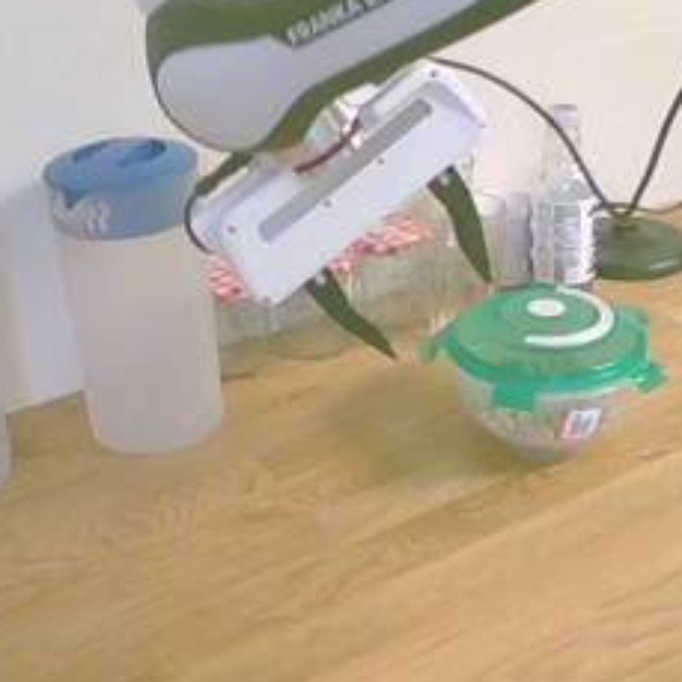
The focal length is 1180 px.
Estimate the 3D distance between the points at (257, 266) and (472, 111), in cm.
17.8
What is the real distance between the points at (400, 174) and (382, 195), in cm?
1.8
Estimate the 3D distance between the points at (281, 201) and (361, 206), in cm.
5.6
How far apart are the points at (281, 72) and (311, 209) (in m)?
0.217
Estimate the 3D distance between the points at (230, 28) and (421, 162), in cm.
25.4
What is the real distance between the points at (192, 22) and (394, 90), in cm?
21.0
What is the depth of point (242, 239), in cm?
77.8
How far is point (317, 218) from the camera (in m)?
0.790
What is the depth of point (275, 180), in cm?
77.2
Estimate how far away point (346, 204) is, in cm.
79.3
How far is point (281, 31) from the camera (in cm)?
56.0
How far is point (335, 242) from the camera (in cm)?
80.0
